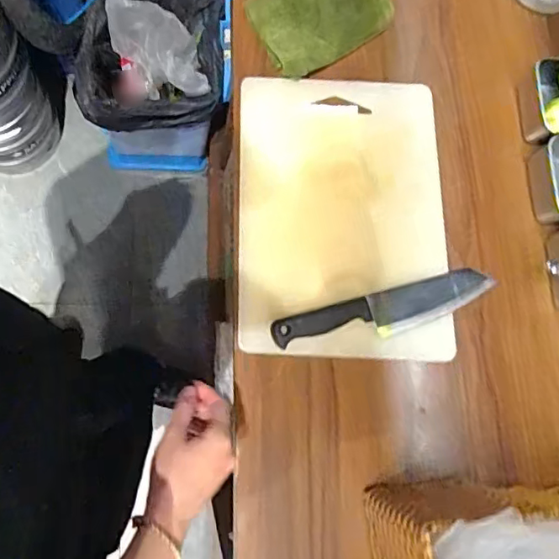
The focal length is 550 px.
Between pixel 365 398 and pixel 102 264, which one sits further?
pixel 102 264

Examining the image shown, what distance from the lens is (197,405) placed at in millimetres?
580

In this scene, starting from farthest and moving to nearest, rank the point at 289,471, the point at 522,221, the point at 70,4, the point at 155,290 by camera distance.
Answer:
the point at 155,290 > the point at 70,4 > the point at 522,221 > the point at 289,471

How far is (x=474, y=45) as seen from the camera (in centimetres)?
76.7

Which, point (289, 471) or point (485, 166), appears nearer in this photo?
point (289, 471)

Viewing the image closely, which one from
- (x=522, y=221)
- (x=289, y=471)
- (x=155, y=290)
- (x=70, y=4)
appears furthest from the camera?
(x=155, y=290)

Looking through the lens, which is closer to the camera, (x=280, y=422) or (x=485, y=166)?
(x=280, y=422)

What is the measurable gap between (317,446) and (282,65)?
0.464 metres

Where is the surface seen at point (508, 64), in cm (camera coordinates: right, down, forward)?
(30.9, -30.0, 77.6)

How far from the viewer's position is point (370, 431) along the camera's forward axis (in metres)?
0.675

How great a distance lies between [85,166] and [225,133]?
16.49 inches

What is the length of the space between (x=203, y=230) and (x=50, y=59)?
61.4 cm

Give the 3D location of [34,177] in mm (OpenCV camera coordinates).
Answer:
(-695, -285, 1440)

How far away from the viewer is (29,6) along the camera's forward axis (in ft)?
3.160

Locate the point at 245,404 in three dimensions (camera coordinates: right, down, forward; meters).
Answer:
(-0.044, 0.137, 0.652)

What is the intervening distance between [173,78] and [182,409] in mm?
780

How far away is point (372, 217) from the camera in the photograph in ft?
2.330

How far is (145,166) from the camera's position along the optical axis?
147.8 centimetres

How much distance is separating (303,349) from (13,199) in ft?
3.728

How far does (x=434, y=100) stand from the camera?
2.464ft

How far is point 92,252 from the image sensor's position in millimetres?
1476

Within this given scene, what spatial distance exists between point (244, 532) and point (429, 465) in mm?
216

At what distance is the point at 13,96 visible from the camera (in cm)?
109.4
